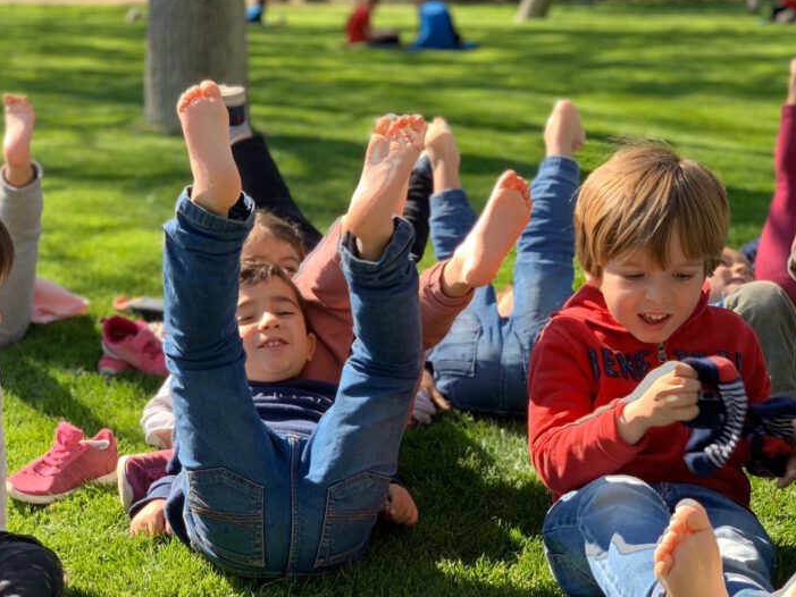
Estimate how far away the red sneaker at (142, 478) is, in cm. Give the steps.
Edges: (126, 455), (127, 513)
Physical size parallel to the image plane ≈ 16.1 cm
Size in pixels = √((127 − 126)² + (513 − 455)²) = 58 px
Focal length ≈ 1160 px
Distance from the camera = focal length × physical size ÷ size in pixels = 1160 × 16.1 ÷ 58 = 322.0 cm
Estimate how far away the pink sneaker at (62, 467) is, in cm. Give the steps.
Edges: (6, 482), (116, 443)
Physical size parallel to the image plane ≈ 34.2 cm
Size in pixels = √((116 − 6)² + (482 − 443)²) = 117 px
Distance from the camera = focal length × physical size ÷ size in pixels = 1160 × 34.2 ÷ 117 = 339.1 cm
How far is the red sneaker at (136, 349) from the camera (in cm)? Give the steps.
Edges: (98, 363), (165, 363)
Physical size parallel to the image plane ≈ 25.2 cm
Size in pixels = 165 − 98 = 67 px
Distance from the camera = focal length × physical size ÷ size in pixels = 1160 × 25.2 ÷ 67 = 436.3 cm
